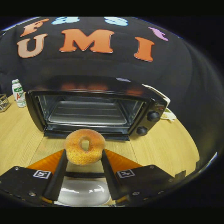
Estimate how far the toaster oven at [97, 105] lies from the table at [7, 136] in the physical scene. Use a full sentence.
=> The distance from the table at [7, 136] to the toaster oven at [97, 105] is 40.2 centimetres.
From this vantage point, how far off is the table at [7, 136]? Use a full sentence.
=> The z-distance from the camera to the table at [7, 136] is 21.2 centimetres.
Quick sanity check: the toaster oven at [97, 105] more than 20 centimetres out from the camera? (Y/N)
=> Y
